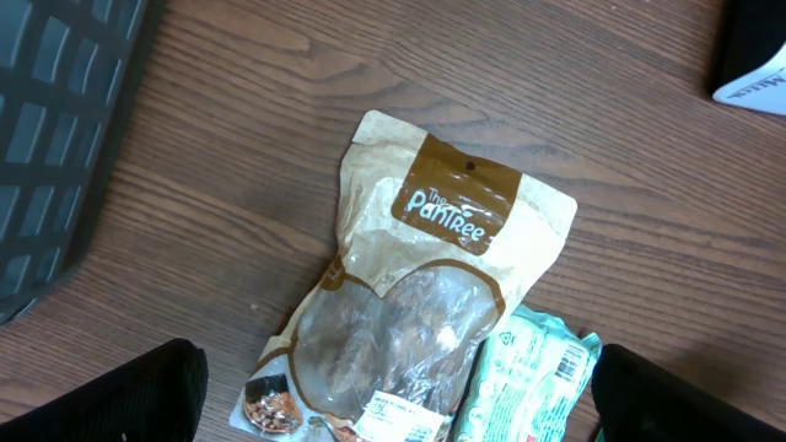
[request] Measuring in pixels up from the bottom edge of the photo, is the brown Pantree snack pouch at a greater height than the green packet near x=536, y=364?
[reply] yes
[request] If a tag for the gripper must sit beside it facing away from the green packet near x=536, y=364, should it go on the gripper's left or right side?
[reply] left
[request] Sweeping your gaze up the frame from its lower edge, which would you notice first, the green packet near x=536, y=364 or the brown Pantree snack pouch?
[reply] the green packet
